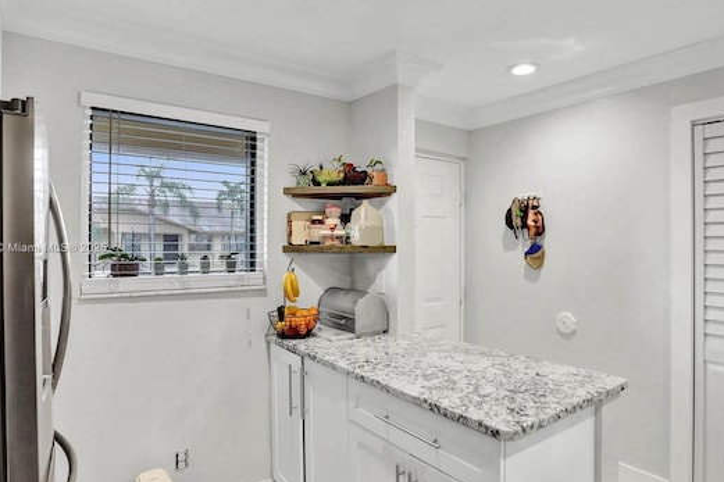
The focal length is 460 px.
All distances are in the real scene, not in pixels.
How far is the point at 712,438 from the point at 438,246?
6.31 feet

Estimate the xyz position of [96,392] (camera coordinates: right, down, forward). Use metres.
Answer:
(-1.21, 0.69, 2.14)

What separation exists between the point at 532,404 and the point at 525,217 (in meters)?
1.88

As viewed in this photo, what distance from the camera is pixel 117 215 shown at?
221cm

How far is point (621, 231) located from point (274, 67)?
7.14ft

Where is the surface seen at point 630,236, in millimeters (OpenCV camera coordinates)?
(1527, -23, 2594)

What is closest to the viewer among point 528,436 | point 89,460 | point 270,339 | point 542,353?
point 528,436

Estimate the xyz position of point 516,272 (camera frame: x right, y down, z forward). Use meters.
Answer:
(1.08, 0.22, 3.19)

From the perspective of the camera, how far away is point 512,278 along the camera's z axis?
3219 millimetres

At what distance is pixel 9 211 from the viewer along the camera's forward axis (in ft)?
3.45

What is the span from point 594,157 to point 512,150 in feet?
1.98

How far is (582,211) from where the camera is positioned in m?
2.82

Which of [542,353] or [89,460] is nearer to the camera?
[89,460]

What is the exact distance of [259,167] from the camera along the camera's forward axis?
8.58 feet

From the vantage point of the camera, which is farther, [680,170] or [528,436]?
[680,170]

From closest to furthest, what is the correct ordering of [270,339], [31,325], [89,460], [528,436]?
[31,325] → [528,436] → [89,460] → [270,339]

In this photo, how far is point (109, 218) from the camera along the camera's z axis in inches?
86.4

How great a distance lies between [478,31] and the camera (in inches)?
86.5

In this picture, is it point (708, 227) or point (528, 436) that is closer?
point (528, 436)

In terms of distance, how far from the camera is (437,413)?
1.46 metres

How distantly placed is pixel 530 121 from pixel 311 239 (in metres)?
1.71

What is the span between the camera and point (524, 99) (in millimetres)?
3094

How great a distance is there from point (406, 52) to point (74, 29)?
1.54 m
